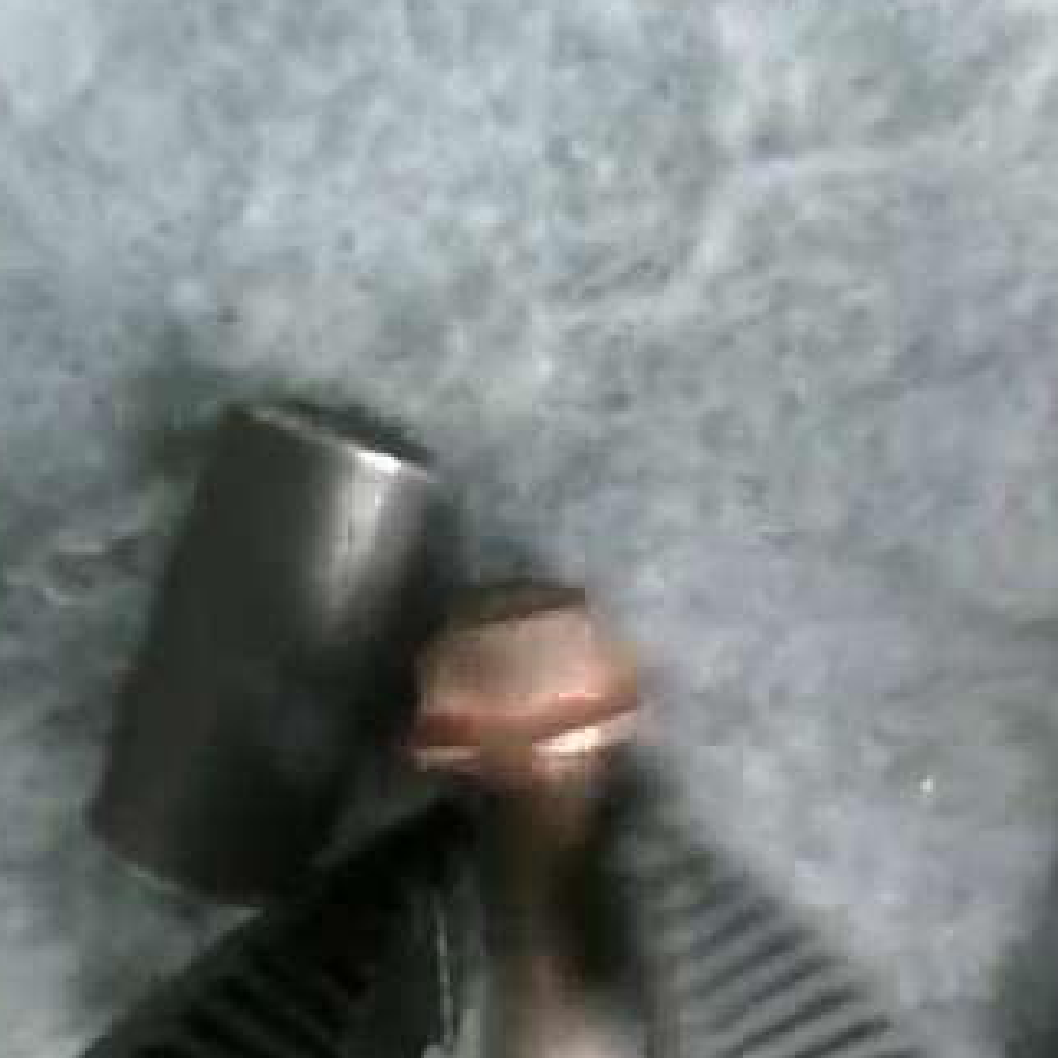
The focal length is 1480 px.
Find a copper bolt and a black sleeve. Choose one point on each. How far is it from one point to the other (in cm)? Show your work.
Copper bolt: at (533, 714), depth ≈ 10.5 cm
Black sleeve: at (274, 652), depth ≈ 10.3 cm
Gap across the image ≈ 1.9 cm
Depth gap = 10.5 - 10.3 = 0.2 cm
Distance = √(gap across the image² + depth gap²) = √(1.9² + 0.2²) = 1.9 cm
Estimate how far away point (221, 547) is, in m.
0.104
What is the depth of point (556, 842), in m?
0.110
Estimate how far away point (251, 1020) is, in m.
0.101
